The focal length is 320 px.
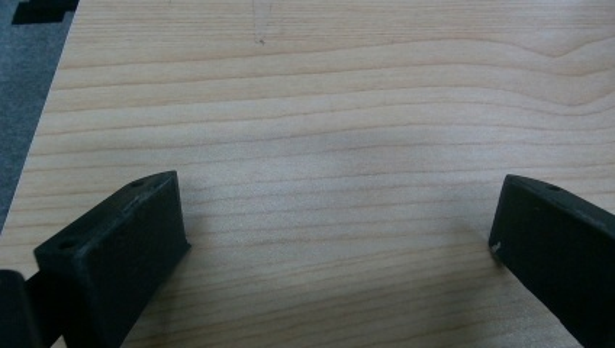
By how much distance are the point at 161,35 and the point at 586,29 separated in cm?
18.0

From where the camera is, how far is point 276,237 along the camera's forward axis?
0.309 ft

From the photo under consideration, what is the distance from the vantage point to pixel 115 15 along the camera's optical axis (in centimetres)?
13.4

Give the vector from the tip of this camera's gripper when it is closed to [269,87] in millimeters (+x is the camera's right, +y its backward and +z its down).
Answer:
(-25, -6, -39)

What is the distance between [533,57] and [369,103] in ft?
0.240

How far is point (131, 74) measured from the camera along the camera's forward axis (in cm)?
12.0

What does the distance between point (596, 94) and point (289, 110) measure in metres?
0.117

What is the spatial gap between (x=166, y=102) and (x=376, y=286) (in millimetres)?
96

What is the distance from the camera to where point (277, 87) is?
4.65 inches

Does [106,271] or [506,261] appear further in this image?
[506,261]

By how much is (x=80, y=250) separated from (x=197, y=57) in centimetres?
9.3

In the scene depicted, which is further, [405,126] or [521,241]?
[405,126]

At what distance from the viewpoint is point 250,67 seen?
12.2cm

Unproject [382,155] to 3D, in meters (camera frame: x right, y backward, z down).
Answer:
(0.026, -0.106, -0.006)

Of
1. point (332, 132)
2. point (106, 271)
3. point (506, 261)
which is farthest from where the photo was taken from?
point (332, 132)

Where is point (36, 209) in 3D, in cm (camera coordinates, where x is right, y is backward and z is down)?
(-8.4, -9.7, 1.1)

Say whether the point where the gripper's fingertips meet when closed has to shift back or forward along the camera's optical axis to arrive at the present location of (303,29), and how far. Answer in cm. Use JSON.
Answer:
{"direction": "forward", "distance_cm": 1.9}

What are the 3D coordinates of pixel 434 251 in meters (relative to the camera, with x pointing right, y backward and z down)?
(0.038, -0.093, 0.023)

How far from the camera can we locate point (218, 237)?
9.4 centimetres

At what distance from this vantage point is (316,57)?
0.410ft

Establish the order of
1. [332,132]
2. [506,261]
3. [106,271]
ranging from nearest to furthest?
1. [106,271]
2. [506,261]
3. [332,132]

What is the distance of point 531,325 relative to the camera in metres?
0.085

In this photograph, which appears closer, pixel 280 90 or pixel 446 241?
pixel 446 241

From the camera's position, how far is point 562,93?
11.9cm

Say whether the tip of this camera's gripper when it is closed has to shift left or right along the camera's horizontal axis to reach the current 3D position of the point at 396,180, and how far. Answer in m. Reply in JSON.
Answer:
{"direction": "right", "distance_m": 0.019}

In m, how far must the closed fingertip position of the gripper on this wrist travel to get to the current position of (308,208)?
0.018

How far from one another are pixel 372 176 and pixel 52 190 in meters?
0.103
